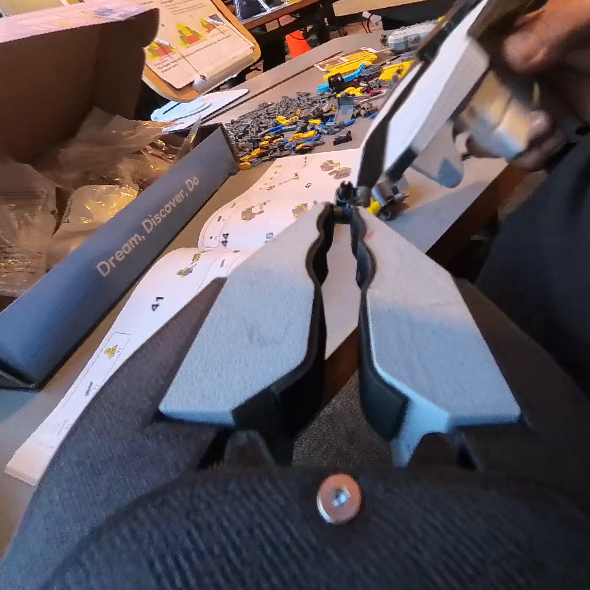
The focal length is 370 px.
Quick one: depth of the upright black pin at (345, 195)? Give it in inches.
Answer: 5.6
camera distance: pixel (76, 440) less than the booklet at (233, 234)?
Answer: yes
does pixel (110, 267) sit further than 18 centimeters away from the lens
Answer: yes
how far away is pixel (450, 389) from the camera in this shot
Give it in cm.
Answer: 6.8
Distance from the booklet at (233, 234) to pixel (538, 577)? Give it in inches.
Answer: 12.1
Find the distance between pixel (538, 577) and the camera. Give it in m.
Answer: 0.045
